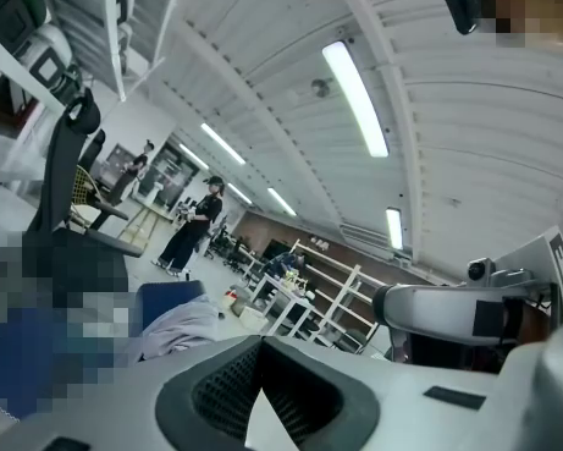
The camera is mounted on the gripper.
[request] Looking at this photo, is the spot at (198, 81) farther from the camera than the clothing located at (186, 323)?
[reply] yes
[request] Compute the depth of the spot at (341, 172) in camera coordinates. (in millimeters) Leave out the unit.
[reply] 3202
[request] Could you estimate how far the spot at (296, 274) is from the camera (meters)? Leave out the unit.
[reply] 3.077
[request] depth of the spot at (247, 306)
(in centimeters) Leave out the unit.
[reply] 254.5
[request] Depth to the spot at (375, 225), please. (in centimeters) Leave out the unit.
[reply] 399.2
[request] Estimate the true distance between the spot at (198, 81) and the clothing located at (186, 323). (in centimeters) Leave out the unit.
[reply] 397.3
